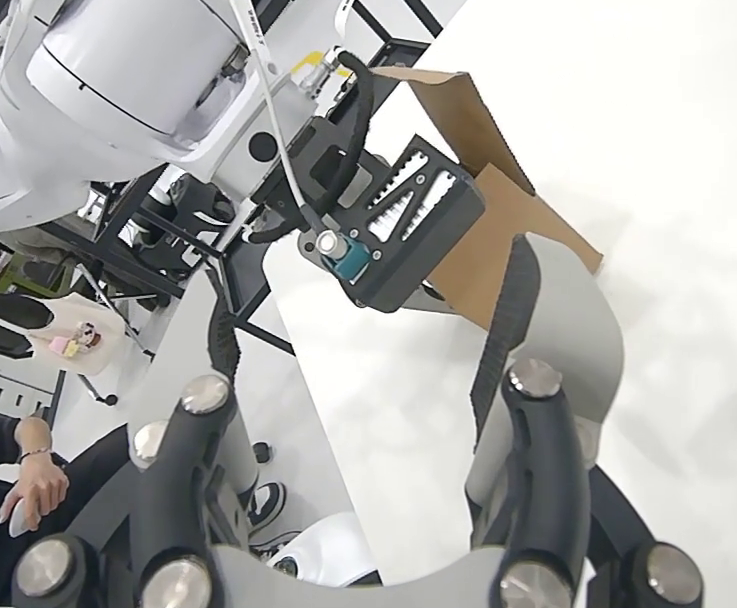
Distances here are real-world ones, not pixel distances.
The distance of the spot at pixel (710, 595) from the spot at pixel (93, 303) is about 225 centimetres.
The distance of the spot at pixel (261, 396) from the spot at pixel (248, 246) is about 49 centimetres.
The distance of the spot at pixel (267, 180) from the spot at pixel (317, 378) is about 26 centimetres.
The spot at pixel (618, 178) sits 33 centimetres from the camera.
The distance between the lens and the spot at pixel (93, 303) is 204 centimetres.
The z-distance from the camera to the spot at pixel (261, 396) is 148 centimetres.
